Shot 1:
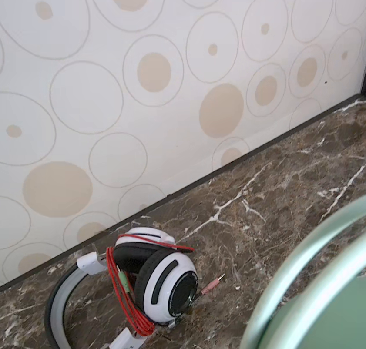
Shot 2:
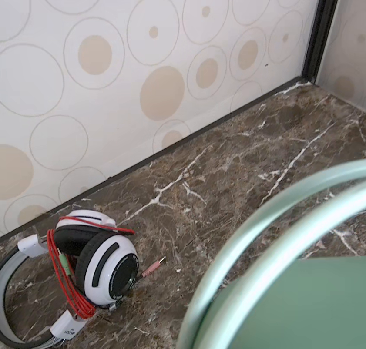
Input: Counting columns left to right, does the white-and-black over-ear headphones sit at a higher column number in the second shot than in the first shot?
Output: no
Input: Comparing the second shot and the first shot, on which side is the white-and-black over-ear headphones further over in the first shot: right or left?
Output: right
